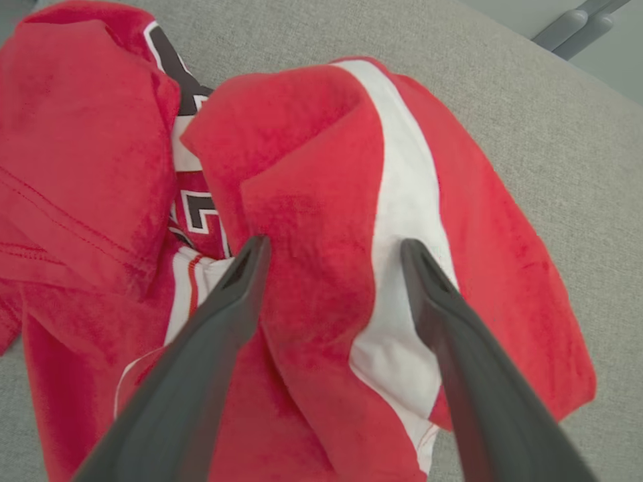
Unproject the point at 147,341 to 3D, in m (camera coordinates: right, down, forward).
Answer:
(-0.077, 0.044, 0.143)

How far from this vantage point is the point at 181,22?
0.586 ft

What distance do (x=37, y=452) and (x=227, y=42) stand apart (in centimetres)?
23.8

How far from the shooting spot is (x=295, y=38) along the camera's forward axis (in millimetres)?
193

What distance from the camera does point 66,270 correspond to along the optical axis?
138mm

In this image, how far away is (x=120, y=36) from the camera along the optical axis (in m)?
0.136

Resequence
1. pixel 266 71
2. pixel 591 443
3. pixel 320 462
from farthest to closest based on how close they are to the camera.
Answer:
pixel 591 443 → pixel 266 71 → pixel 320 462

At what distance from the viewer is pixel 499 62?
0.760 feet

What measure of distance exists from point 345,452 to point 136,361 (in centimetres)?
9.7

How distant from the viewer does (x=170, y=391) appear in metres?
0.061

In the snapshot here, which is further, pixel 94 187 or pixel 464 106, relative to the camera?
pixel 464 106

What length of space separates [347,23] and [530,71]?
0.483ft

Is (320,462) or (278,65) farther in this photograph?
(278,65)

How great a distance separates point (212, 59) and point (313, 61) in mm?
59

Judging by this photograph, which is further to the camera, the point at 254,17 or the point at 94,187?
the point at 254,17

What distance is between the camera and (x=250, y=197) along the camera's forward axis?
0.326 feet

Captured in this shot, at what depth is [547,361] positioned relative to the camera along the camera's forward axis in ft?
0.472

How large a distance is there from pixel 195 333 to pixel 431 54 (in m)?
0.231

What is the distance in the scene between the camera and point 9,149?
0.134 meters

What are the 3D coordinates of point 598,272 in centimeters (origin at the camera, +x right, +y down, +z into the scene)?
(19.8, 2.3, 22.9)

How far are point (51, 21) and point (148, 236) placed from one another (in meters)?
0.100

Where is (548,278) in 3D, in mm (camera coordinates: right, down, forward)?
(105, 17, 149)

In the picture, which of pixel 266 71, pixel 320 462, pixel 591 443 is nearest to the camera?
pixel 320 462
